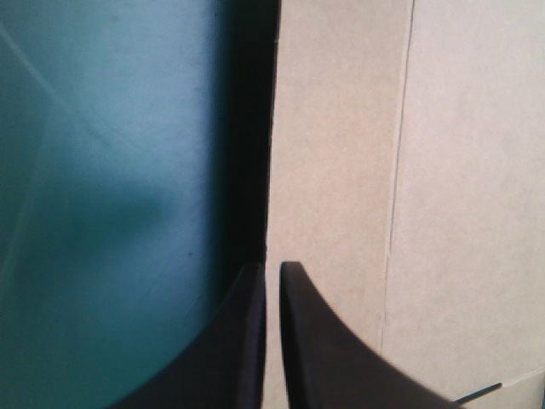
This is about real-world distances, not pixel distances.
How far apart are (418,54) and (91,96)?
164 millimetres

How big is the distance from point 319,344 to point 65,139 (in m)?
0.124

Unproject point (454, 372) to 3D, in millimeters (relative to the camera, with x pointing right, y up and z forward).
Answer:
(121, -124, 278)

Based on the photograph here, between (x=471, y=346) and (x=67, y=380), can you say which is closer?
(x=67, y=380)

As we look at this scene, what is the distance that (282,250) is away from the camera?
0.643 feet

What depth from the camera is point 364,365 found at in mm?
69

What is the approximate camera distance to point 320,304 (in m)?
0.092

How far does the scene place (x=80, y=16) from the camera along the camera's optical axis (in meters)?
0.153

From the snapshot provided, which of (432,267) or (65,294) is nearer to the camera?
(65,294)

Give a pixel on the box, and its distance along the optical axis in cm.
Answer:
(426, 170), 24.0 cm

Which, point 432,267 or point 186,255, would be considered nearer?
point 186,255

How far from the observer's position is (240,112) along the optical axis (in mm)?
184

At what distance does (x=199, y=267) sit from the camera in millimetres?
185

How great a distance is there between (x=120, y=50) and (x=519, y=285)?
29.6 cm

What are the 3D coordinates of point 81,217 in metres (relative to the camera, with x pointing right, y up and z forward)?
(-0.071, -0.013, 0.161)

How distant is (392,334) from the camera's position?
245mm

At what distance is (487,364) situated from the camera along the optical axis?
294 mm

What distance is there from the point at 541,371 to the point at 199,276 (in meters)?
0.299
